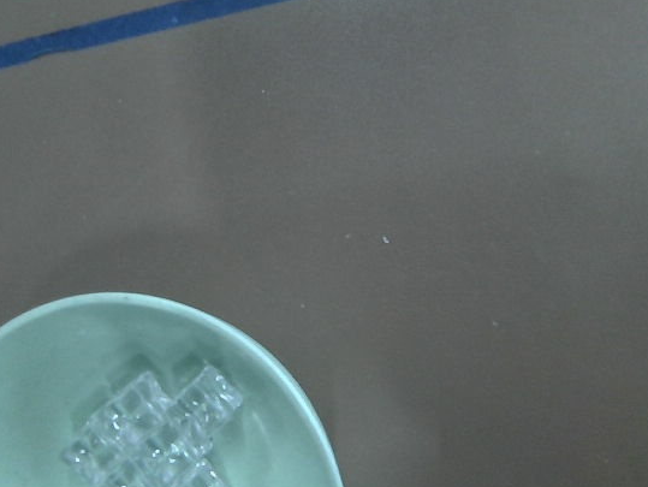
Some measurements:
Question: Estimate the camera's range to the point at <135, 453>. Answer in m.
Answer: Maybe 0.194 m.

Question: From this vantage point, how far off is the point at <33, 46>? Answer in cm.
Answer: Around 22.5 cm.

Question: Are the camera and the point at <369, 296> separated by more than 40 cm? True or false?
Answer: false

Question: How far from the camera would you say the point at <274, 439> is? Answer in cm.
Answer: The camera is 20.1 cm from the point at <274, 439>.

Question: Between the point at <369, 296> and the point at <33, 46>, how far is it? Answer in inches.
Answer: About 6.8 in, straight-line.

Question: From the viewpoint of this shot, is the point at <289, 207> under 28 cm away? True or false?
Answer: true

